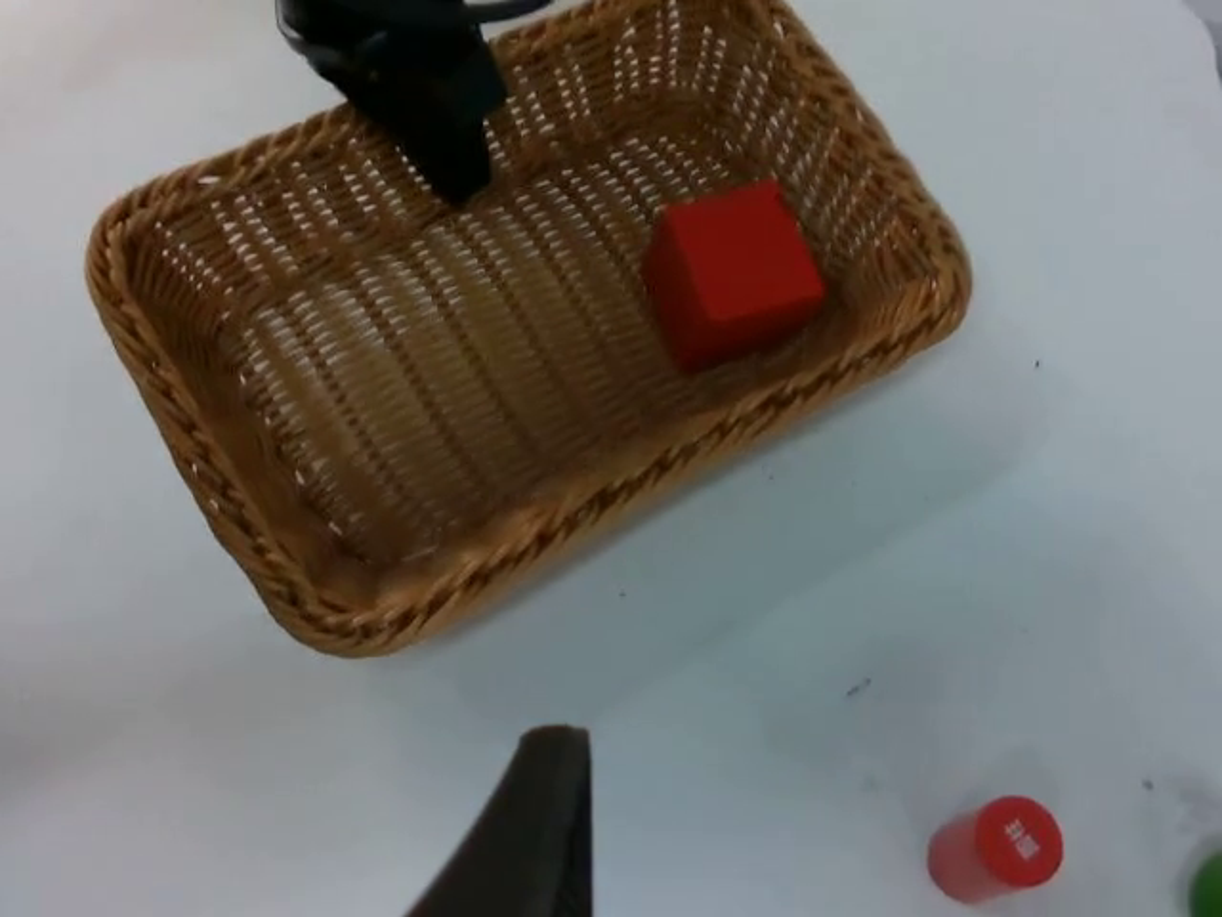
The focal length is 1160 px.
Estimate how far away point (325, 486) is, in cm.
47.0
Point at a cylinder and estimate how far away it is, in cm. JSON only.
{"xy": [993, 845], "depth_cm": 37.4}
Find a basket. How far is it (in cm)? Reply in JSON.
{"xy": [306, 595], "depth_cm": 39.0}
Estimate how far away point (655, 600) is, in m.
0.47
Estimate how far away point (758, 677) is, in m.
0.46
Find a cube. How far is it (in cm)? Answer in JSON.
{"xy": [732, 274], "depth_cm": 45.5}
